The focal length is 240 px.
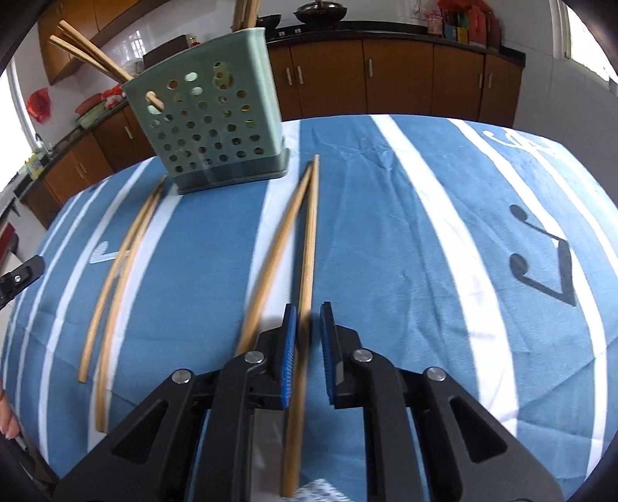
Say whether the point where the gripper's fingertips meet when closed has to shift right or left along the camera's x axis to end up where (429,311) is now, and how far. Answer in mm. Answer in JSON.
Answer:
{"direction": "right", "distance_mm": 69}

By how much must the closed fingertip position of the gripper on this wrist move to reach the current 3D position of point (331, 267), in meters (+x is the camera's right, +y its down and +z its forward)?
(0.013, -0.026, 0.023)

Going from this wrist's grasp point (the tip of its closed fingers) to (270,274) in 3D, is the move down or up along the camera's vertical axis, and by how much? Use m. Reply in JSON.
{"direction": "up", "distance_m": 0.022}

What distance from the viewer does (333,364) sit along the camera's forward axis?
7.8 cm

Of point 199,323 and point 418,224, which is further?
point 418,224

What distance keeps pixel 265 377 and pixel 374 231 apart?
4.94 inches

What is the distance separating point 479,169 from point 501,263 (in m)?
0.130

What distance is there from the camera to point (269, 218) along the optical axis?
19.0 centimetres

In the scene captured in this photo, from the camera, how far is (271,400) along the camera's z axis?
6.5 centimetres

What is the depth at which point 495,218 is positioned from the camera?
0.158m

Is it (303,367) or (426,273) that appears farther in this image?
(426,273)

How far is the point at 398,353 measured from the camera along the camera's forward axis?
112mm

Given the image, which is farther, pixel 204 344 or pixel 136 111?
pixel 136 111

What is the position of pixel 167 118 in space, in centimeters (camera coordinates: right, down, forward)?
(-12.9, -12.0, 16.4)

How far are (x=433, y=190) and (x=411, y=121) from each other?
0.549 ft

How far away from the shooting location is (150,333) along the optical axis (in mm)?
136

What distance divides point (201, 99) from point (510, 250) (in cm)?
27.7

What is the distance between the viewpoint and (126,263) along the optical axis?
0.583ft

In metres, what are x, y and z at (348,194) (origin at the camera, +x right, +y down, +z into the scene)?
(0.033, -0.047, 0.195)

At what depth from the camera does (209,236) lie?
187 mm

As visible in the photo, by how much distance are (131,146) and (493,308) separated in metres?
1.952

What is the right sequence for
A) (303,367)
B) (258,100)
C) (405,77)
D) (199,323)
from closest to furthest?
(303,367), (199,323), (258,100), (405,77)

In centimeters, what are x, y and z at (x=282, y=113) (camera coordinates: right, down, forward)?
(-15.3, -79.6, 121.8)

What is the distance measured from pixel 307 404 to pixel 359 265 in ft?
0.294

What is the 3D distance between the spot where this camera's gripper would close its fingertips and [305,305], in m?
0.007

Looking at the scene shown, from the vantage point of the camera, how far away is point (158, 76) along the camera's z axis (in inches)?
5.00

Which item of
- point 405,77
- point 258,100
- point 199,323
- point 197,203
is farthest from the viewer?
point 405,77
